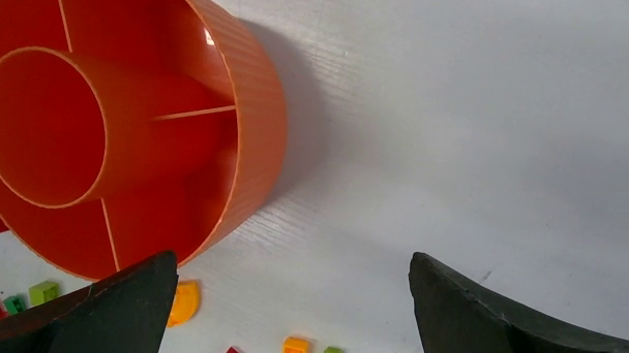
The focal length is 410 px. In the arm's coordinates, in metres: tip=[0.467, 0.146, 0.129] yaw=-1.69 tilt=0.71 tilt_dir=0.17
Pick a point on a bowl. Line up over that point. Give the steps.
Bowl: pixel (247, 120)
Where the gripper would land: (343, 205)
Offset right in the image: about -0.025 m
Offset up in the image: about 0.051 m
Image right, in the arm's axes = (cos(yaw), sin(yaw)) = (cos(-1.69), sin(-1.69)) = (-0.119, -0.993)
Image up, in the arm's axes = (-sin(yaw), cos(yaw)) = (0.993, -0.119)
Move = offset right * image right + offset up * image up = -0.025 * (-0.119, -0.993) + 0.051 * (0.993, -0.119) = (0.054, 0.019) m
Goal = tip + move = (0.467, 0.146) + (0.054, 0.019) = (0.521, 0.165) m
Length of the move = sqrt(0.054^2 + 0.019^2) = 0.057 m
Already lined up (within 0.02 m)? 0.057 >= 0.02, so no
